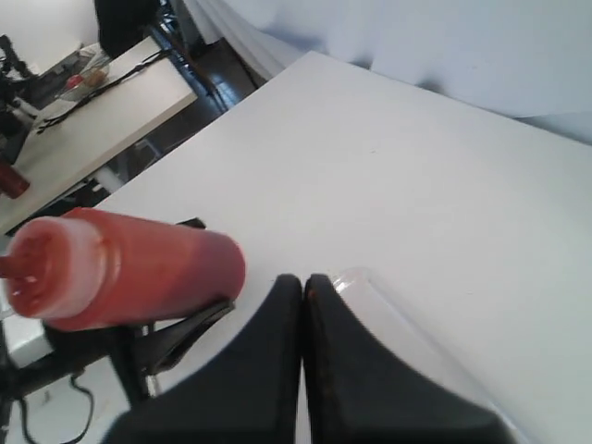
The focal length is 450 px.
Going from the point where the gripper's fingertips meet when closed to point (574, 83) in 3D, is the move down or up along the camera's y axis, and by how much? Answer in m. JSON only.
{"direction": "up", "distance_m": 0.143}

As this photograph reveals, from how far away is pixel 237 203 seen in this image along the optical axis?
0.69m

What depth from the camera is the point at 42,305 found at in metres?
0.21

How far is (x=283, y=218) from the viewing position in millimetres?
603

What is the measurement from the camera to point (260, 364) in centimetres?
7.3

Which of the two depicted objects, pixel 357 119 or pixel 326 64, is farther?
pixel 326 64

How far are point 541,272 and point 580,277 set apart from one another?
2.7 centimetres

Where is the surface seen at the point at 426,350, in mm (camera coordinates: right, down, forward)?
(107, 120, 373)

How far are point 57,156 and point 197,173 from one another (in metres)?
0.85

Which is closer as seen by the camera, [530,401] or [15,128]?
[530,401]

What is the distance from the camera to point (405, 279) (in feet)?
1.43

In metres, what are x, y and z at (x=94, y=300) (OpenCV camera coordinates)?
(-0.100, 0.048, 0.229)

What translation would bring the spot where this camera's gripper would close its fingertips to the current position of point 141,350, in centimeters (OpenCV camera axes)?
(-10.6, 6.6, 19.3)

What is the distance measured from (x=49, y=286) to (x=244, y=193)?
0.49 meters

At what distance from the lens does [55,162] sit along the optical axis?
143.3 centimetres

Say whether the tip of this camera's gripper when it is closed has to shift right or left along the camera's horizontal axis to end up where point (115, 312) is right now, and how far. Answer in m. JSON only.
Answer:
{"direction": "left", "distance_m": 0.096}

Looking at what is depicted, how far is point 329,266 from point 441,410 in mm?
440

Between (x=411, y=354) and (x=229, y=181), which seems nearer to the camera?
(x=411, y=354)

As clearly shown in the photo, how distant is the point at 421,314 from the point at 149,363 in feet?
0.74

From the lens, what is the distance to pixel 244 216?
0.65m

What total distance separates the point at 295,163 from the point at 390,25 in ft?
0.76

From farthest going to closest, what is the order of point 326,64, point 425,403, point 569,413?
1. point 326,64
2. point 569,413
3. point 425,403

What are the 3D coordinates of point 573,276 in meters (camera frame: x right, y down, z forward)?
(0.220, 0.058, 0.364)

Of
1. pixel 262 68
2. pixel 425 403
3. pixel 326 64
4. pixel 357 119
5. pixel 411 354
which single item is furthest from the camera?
pixel 262 68

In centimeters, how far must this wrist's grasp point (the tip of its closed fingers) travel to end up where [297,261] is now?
41.0

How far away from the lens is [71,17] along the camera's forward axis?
278.3 centimetres

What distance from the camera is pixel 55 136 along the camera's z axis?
1701 mm
